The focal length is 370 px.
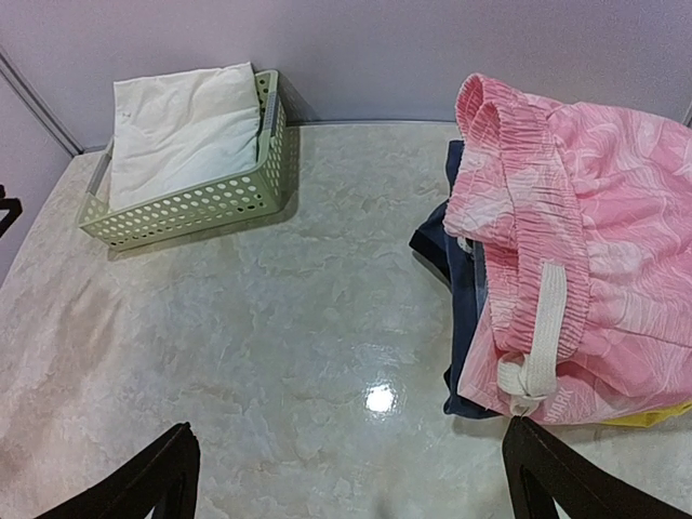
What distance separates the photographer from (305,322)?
0.355 metres

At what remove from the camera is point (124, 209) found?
381 mm

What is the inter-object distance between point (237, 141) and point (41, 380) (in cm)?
46.1

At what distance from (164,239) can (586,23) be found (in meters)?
0.587

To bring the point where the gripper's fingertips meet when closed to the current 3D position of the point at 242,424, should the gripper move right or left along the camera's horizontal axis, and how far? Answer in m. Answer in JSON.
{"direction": "left", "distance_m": 0.100}

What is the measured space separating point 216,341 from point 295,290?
0.329 ft

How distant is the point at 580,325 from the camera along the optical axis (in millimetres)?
155

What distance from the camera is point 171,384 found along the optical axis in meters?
0.347

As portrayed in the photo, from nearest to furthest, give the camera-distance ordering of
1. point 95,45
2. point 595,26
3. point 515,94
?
point 515,94 < point 595,26 < point 95,45

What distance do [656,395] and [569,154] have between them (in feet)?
0.515

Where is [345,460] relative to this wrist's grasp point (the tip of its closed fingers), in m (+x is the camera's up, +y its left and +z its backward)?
(-0.119, 0.003, -0.188)

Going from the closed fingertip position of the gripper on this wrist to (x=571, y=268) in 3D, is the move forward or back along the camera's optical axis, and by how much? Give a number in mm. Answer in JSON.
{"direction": "forward", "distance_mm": 69}

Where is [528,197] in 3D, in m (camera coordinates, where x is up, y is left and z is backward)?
(0.034, -0.101, -0.188)

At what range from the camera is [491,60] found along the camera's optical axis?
1.231 ft

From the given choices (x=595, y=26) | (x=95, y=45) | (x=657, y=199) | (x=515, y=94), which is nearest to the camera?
(x=657, y=199)

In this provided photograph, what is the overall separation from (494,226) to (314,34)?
0.354 meters

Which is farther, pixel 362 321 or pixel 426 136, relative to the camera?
pixel 426 136

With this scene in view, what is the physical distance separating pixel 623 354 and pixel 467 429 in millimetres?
162

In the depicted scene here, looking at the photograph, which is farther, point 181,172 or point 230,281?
point 181,172

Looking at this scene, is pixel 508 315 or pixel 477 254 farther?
pixel 477 254

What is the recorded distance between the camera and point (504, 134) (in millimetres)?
207

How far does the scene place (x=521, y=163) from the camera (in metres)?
0.206

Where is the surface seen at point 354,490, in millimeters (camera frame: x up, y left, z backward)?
(-194, -5, -266)

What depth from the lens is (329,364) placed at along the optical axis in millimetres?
328

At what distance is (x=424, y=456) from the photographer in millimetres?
270

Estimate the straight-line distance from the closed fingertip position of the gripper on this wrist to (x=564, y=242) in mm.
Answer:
148

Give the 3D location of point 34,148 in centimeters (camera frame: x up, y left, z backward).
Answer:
(24.7, 71.0, -59.8)
